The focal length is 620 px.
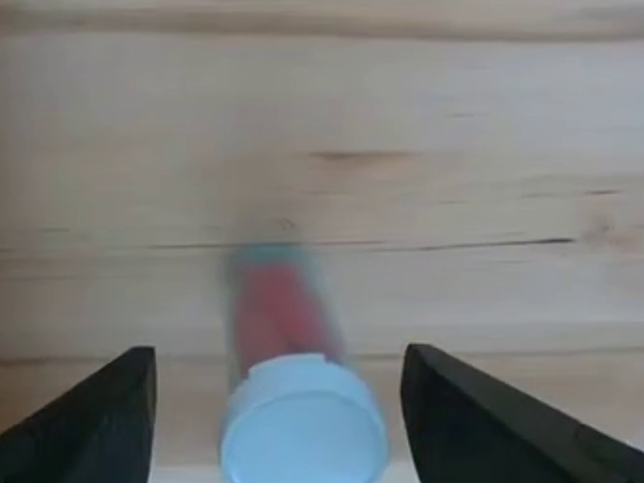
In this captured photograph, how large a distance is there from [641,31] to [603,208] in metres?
0.039

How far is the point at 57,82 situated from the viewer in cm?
12.4

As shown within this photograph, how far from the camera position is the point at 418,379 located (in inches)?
3.93

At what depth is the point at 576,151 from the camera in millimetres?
151

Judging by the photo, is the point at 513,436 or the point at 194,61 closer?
the point at 513,436

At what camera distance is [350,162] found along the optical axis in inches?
5.62

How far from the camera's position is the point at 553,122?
0.148 m

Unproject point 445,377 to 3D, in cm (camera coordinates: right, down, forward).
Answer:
(1.7, 2.0, 9.3)

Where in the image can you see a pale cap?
(303, 436)

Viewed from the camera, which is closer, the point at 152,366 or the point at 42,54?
the point at 152,366

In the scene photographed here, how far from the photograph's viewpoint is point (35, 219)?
13.3 cm

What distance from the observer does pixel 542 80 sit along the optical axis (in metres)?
0.144

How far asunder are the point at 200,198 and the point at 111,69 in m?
0.034

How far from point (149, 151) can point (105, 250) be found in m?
0.026

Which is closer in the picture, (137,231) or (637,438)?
(137,231)

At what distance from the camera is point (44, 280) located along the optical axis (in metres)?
0.138

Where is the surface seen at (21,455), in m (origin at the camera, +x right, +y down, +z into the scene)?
(-0.032, 0.023, 0.061)

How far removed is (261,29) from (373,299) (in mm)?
69
